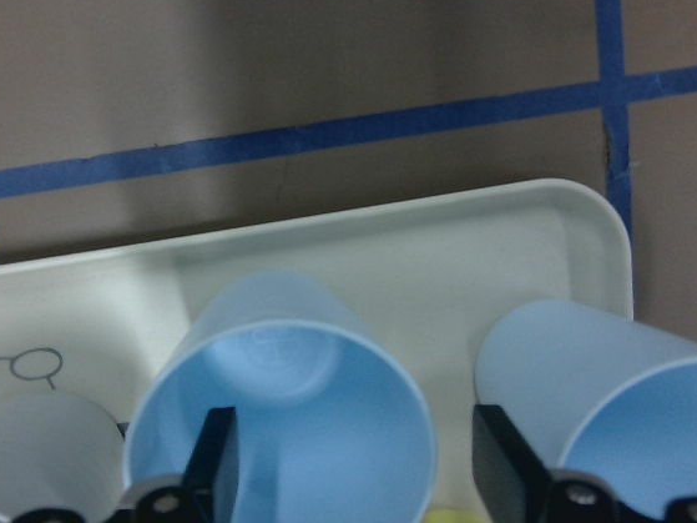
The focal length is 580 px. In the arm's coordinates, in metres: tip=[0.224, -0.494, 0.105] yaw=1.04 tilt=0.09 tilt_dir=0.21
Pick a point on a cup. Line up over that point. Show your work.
Cup: pixel (337, 441)
Spot straight below the gripper: (329, 343)
Error right in the picture ~ 0.000 m
Error up in the picture ~ -0.026 m
Picture right, in the arm's axes = (cos(yaw), sin(yaw)) = (cos(1.04), sin(1.04)) = (0.506, 0.862)
Picture up, in the arm's axes = (-sin(yaw), cos(yaw)) = (-0.862, 0.506)
Move = error right * picture right + error up * picture up = 0.000 * (0.506, 0.862) + (-0.026) * (-0.862, 0.506) = (0.022, -0.013) m
Target = tip + move = (0.224, -0.494) + (0.022, -0.013) = (0.246, -0.507) m
Distance to move = sqrt(0.022**2 + (-0.013)**2) = 0.026 m
Lined up before the move (within 0.02 m)? 0.026 >= 0.02, so no
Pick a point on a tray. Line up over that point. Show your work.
Tray: pixel (87, 323)
Spot straight below the gripper: (329, 343)
Error right in the picture ~ -0.096 m
Error up in the picture ~ 0.007 m
Picture right, in the arm's axes = (cos(yaw), sin(yaw)) = (cos(1.04), sin(1.04)) = (0.506, 0.862)
Picture up, in the arm's axes = (-sin(yaw), cos(yaw)) = (-0.862, 0.506)
Move = error right * picture right + error up * picture up = -0.096 * (0.506, 0.862) + 0.007 * (-0.862, 0.506) = (-0.055, -0.079) m
Target = tip + move = (0.224, -0.494) + (-0.055, -0.079) = (0.169, -0.573) m
Distance to move = sqrt((-0.055)**2 + (-0.079)**2) = 0.096 m
Lined up before the move (within 0.02 m)? 0.096 >= 0.02, so no
